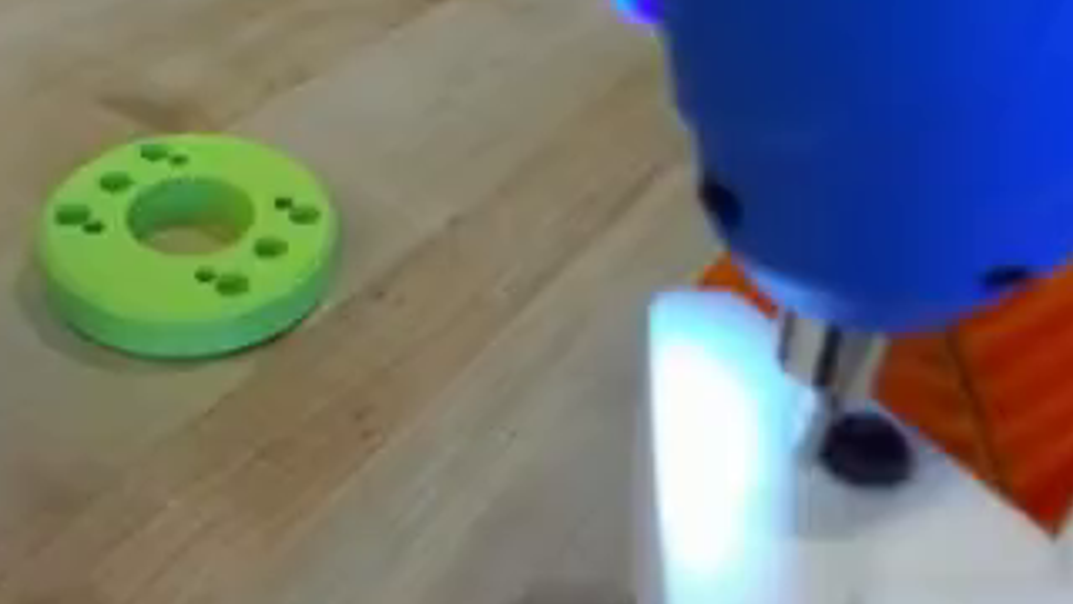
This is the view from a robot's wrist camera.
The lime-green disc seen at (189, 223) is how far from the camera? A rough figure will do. Somewhere near 40 centimeters.
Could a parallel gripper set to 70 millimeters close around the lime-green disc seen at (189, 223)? no
